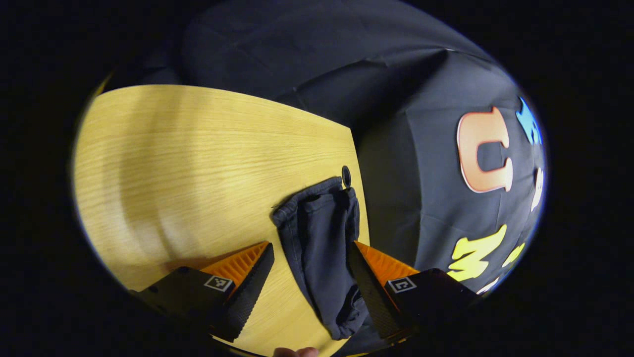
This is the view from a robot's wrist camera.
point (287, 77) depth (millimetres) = 396
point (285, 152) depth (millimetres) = 189
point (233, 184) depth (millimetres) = 126
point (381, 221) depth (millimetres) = 444
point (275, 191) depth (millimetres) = 169
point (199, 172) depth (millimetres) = 99
